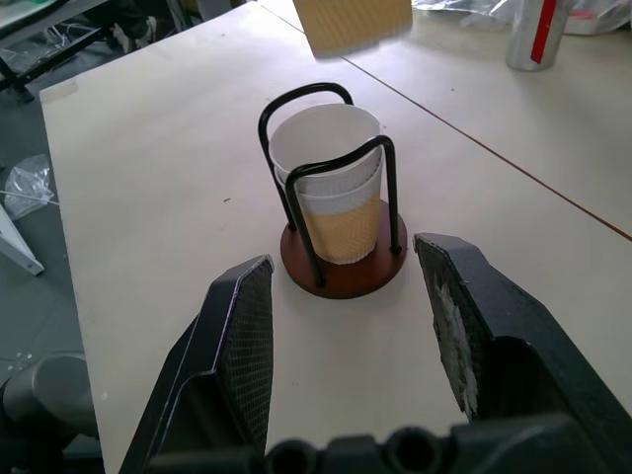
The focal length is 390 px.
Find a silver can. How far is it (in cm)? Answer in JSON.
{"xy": [533, 34], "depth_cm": 40.4}
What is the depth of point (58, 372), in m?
0.430
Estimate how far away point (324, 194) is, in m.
0.232
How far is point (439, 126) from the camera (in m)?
0.395
